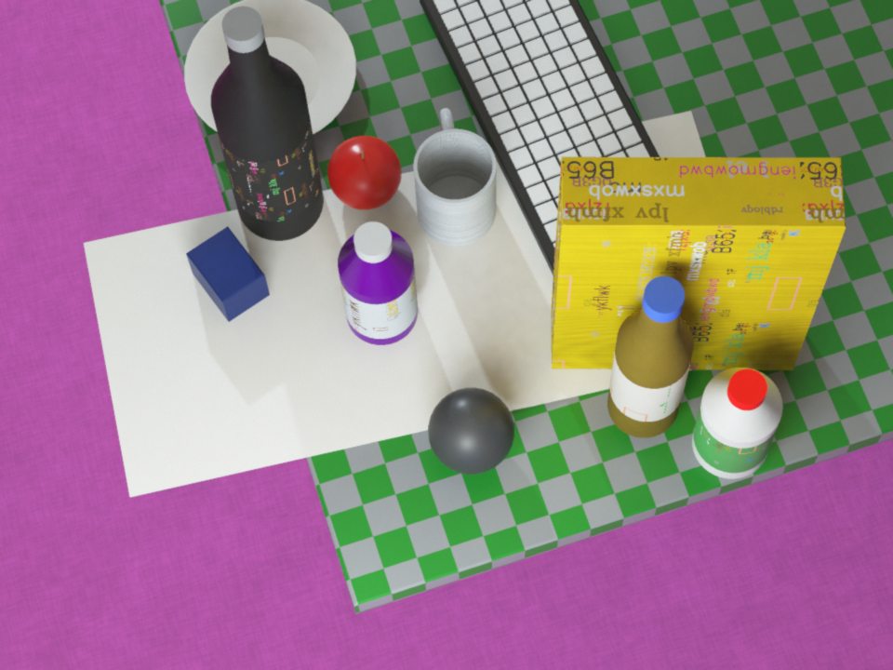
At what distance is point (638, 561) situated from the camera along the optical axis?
2.64 meters

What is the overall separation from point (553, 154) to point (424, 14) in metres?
0.19

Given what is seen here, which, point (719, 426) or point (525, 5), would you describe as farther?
point (525, 5)

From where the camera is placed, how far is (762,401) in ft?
5.27

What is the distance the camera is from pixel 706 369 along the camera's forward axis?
174.9 cm

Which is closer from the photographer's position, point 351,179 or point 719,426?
point 719,426

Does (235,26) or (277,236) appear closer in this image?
(235,26)

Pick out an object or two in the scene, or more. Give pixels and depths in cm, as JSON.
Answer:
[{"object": "mug", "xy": [455, 178], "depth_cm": 181.6}]

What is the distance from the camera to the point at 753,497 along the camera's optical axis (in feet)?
8.76

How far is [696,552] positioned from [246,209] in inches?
42.39

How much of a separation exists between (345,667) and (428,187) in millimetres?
961

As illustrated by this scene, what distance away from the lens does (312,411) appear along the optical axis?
5.710 feet

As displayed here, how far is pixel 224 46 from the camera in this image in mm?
1867

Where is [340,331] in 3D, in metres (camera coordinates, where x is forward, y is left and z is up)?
(1.767, 0.090, 0.003)

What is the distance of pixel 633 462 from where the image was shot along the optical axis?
171.9cm

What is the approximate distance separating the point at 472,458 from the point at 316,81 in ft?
1.32

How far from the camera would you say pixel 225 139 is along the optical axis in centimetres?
165.0

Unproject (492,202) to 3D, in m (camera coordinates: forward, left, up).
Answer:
(1.761, -0.039, 0.113)
